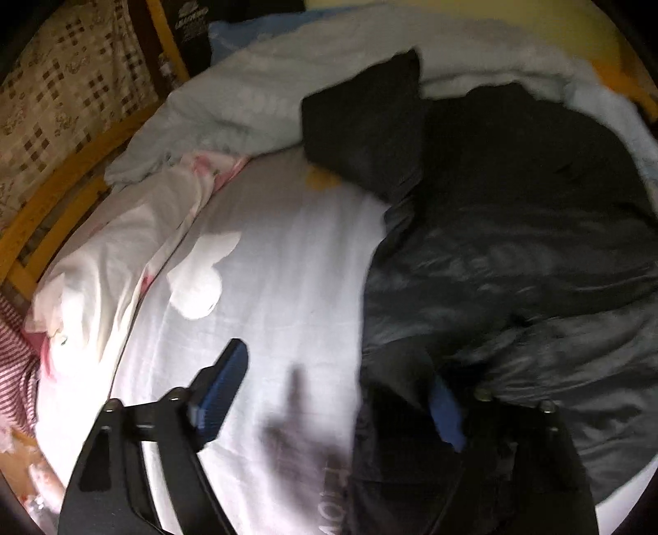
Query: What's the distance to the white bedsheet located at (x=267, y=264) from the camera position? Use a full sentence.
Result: The white bedsheet located at (x=267, y=264) has a depth from the camera of 257 millimetres.
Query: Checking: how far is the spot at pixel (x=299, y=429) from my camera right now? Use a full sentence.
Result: The picture puts the spot at pixel (x=299, y=429) at a depth of 145 millimetres.
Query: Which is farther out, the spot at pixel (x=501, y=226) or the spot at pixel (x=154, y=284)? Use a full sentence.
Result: In this photo, of the spot at pixel (x=501, y=226) and the spot at pixel (x=154, y=284), the more distant one is the spot at pixel (x=154, y=284).
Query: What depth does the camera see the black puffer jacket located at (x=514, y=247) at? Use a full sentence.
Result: The black puffer jacket located at (x=514, y=247) appears at a camera distance of 172 millimetres.
